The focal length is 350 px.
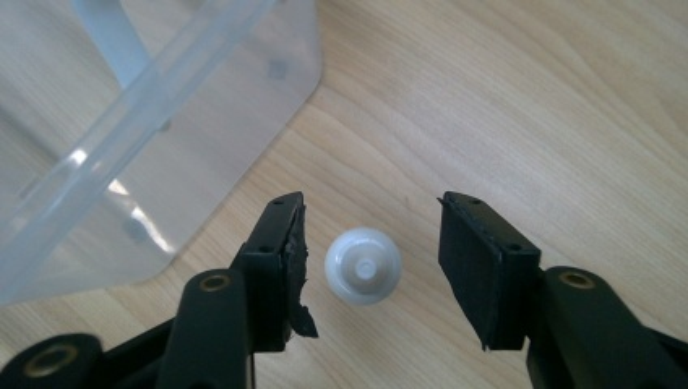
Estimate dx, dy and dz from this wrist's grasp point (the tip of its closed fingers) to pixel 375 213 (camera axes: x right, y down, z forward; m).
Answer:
(0.009, 0.001, 0.078)

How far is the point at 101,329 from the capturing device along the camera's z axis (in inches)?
7.29

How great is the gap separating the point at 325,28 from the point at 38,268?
0.589 feet

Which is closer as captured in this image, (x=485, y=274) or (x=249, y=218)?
(x=485, y=274)

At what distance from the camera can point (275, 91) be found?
16.1 cm

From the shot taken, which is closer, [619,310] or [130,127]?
[619,310]

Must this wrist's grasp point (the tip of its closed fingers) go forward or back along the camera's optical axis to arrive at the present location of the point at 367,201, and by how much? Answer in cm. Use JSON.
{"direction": "forward", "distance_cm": 7.9}

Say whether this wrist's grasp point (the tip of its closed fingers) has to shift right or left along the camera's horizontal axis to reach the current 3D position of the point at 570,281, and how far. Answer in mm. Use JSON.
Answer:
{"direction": "right", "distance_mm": 35}

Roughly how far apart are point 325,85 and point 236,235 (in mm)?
99

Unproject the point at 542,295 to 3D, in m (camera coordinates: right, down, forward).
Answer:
(0.039, 0.020, 0.068)

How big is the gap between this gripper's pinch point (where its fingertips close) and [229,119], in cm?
7.5

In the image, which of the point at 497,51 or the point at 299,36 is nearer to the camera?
the point at 299,36

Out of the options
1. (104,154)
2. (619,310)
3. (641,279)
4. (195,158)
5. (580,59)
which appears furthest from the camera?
(580,59)

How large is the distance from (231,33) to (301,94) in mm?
81

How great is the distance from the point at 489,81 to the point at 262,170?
139mm

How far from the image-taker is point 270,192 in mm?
194

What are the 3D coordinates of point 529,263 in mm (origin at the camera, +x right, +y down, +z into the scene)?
(38, 14, 70)

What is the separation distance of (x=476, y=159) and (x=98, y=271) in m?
0.186

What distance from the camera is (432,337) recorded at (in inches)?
7.04

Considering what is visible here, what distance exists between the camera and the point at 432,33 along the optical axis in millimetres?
206

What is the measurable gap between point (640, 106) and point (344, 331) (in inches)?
8.05

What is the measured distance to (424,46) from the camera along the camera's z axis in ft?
0.673

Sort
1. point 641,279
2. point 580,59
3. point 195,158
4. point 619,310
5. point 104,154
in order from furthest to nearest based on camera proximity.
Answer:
point 580,59, point 641,279, point 195,158, point 104,154, point 619,310

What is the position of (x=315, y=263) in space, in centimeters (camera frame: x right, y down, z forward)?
(-1.4, 3.6, 18.7)

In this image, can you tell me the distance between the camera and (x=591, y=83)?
19.8 centimetres

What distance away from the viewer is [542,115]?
196mm

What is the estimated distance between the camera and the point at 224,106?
0.134 m
